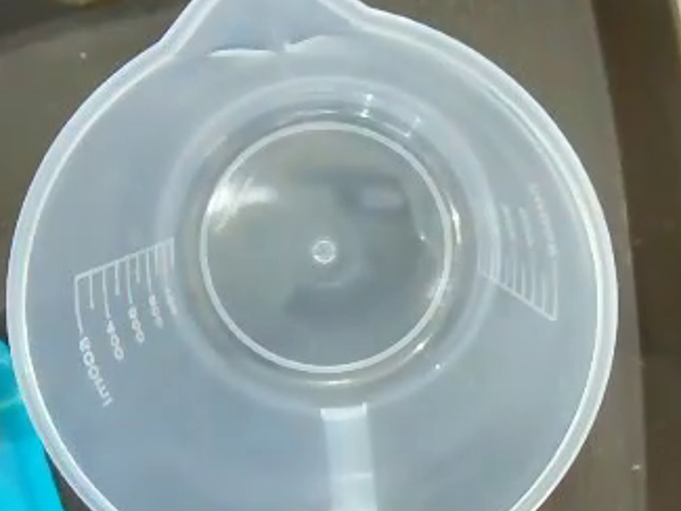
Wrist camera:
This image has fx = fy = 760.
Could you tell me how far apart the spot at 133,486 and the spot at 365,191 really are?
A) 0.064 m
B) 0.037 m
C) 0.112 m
C) 0.112 m
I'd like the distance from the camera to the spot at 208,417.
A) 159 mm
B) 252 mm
A) 159 mm
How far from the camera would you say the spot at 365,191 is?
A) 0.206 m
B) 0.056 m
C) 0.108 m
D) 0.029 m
A) 0.206 m
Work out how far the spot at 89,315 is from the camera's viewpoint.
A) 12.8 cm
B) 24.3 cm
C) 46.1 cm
A) 12.8 cm
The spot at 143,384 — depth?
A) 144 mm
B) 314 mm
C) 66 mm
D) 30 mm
A) 144 mm
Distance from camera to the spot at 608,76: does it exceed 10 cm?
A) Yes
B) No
A) Yes
